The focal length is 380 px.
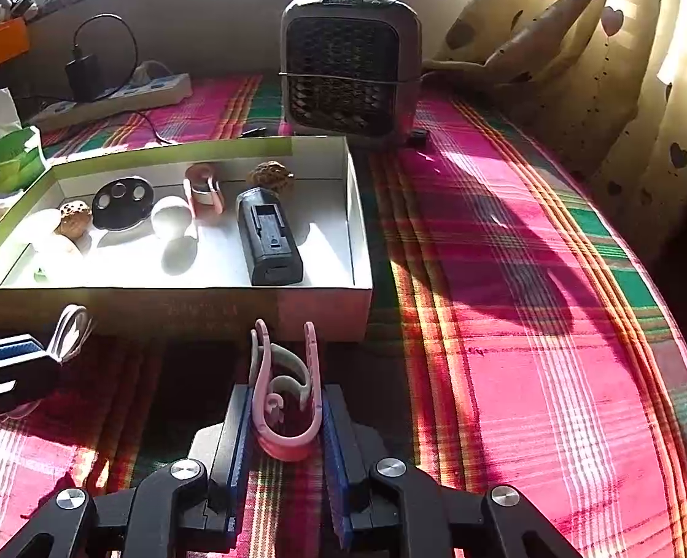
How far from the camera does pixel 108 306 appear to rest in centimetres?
14.5

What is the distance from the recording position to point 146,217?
0.736 ft

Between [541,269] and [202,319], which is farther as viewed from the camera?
[541,269]

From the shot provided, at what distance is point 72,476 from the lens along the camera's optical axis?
0.365 ft

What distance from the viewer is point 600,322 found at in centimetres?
19.3

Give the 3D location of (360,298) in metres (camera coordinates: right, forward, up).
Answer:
(0.007, 0.150, -0.007)

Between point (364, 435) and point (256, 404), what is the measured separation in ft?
0.113

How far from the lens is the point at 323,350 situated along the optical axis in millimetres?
170

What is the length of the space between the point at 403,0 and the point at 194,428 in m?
0.641

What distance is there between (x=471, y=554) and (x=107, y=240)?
256mm

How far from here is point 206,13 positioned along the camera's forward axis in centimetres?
47.9

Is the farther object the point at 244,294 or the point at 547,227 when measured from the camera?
the point at 547,227

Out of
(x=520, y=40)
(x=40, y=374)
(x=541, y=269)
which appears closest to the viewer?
(x=40, y=374)

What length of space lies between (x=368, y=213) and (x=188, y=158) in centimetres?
13.5

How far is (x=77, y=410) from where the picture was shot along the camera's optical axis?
0.134m

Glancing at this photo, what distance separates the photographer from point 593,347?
0.591 feet

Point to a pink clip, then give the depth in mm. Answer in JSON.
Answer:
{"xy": [285, 406], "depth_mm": 115}

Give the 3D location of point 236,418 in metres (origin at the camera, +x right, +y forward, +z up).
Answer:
(-0.028, 0.094, -0.038)
